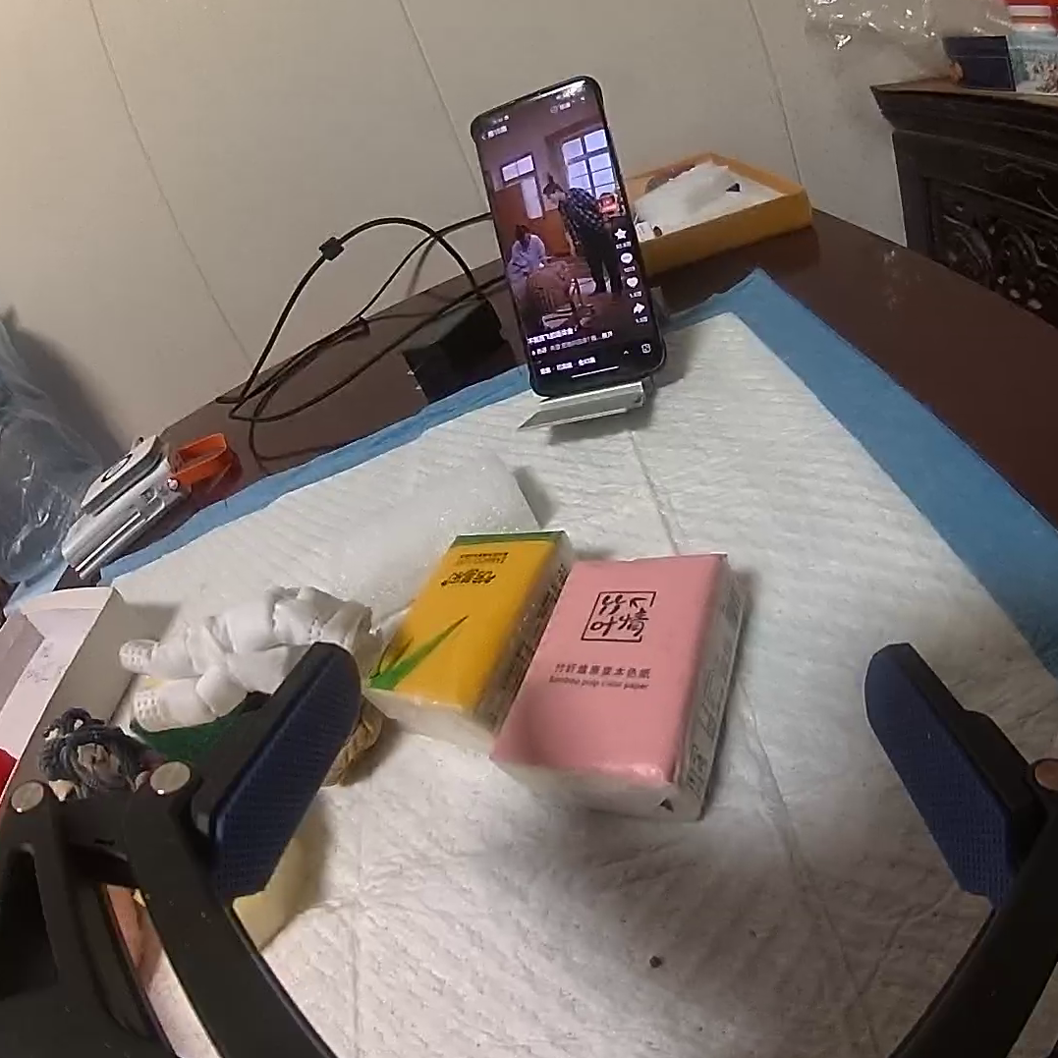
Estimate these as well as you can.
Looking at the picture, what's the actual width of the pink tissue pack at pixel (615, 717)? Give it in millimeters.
Maybe 53 millimeters.
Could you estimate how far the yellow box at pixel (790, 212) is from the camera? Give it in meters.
I'd say 0.424 meters.
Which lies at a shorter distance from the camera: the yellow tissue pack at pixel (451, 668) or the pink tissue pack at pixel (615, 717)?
Going with the pink tissue pack.
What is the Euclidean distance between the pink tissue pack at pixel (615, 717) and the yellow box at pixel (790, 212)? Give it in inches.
~16.1 inches
